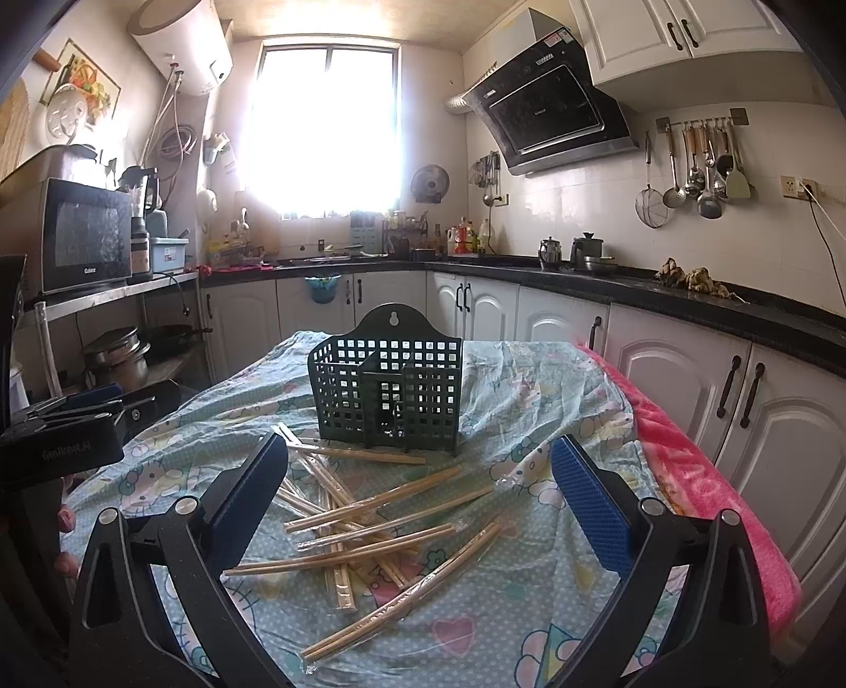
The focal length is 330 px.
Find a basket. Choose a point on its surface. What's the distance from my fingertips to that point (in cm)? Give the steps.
Where the fingertips would meet: pixel (423, 437), depth ≈ 12.9 cm
Basket: pixel (386, 383), depth ≈ 36.0 cm
Forward = object depth − fingertip depth = 36.0 − 12.9 = 23.1 cm
Right of the fingertips ≈ -3.9 cm
Down from the fingertips ≈ 0.3 cm
Straight-line distance = √(forward² + right² + down²) = √(23.1² + (-3.9)² + 0.3²) = 23.4 cm
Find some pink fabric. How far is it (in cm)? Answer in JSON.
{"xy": [680, 469], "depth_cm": 28.3}
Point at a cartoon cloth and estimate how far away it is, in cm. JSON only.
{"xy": [503, 622], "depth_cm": 15.6}
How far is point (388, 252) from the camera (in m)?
2.156
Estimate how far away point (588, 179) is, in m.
1.234
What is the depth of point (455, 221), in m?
2.272
